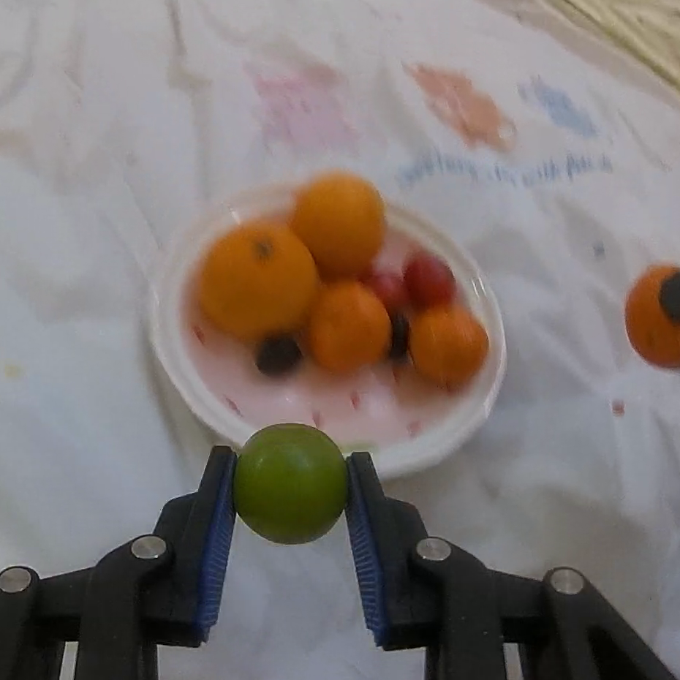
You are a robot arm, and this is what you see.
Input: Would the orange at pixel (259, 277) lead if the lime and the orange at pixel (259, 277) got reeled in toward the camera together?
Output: no
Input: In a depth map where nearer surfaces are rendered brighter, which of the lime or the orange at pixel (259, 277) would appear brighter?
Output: the lime
